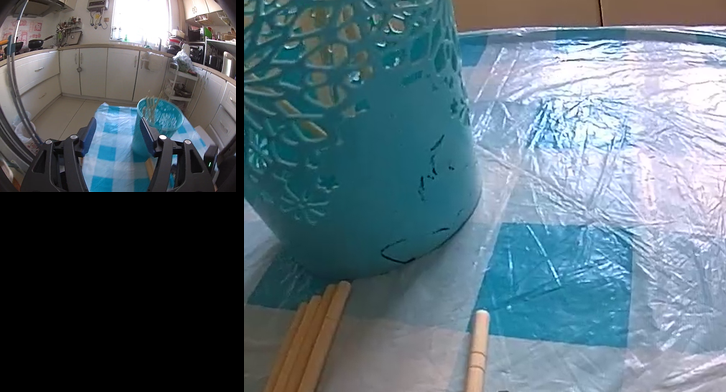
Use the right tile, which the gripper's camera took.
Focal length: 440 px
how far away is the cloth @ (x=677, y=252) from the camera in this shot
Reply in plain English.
From where the picture was taken, the cloth @ (x=677, y=252) is about 15.6 cm away.
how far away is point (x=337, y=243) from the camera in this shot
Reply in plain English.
From where the picture was taken, point (x=337, y=243) is about 16.3 cm away.
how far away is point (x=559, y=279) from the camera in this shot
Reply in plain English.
From where the picture was taken, point (x=559, y=279) is about 15.6 cm away.
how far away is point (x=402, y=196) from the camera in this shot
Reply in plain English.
From where the picture was taken, point (x=402, y=196) is about 16.0 cm away.
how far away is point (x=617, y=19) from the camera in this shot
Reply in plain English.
From where the picture was taken, point (x=617, y=19) is about 94.5 cm away.
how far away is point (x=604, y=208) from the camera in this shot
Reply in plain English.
From where the picture was taken, point (x=604, y=208) is about 18.2 cm away.
